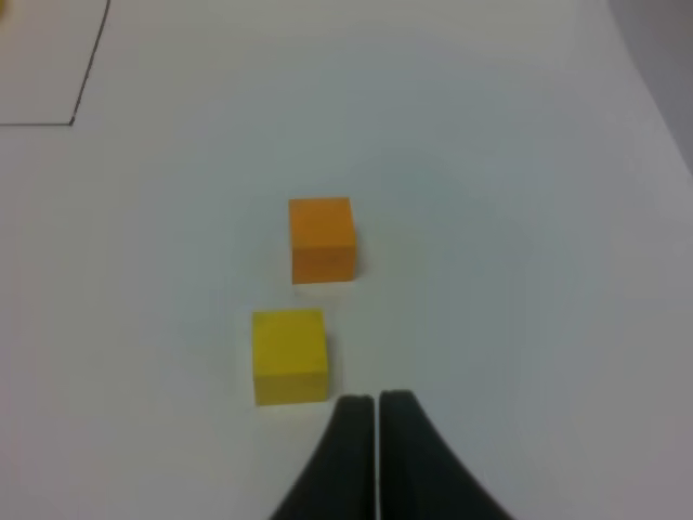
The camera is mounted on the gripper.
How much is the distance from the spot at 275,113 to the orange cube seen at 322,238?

around 17.5 cm

